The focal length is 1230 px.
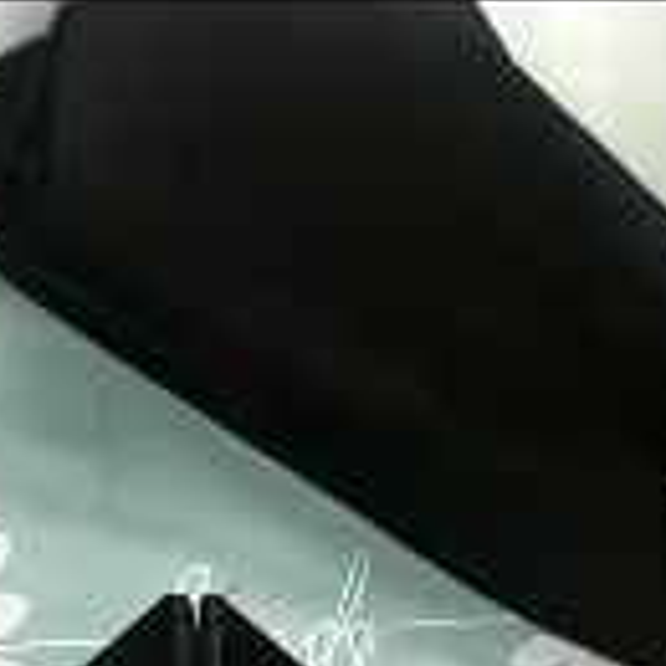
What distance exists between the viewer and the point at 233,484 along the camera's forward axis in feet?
1.270

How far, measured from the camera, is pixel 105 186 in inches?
14.51

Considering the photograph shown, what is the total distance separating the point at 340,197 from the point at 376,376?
0.061 m

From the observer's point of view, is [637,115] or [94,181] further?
[637,115]

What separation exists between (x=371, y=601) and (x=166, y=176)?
156 millimetres

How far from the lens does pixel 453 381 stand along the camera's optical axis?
0.440 m

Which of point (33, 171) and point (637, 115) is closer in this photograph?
point (33, 171)

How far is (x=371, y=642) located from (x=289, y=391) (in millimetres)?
90

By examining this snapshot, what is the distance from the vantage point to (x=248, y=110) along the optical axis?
1.316ft

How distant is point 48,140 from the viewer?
0.360 metres

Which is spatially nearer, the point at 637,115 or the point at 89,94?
the point at 89,94

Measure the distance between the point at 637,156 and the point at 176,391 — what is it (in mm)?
236

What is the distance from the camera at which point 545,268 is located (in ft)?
1.531

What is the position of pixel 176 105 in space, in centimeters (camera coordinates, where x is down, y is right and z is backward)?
(-7.1, -4.9, -38.7)

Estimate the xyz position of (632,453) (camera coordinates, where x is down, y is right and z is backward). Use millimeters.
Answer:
(47, 115, -487)

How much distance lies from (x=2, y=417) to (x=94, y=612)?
0.064 meters

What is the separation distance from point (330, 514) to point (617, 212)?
0.566 ft

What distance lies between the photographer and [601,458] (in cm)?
47.8

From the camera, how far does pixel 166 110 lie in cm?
38.4

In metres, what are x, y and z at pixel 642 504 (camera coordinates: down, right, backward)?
(0.067, 0.120, -0.489)

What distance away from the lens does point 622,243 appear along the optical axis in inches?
19.24
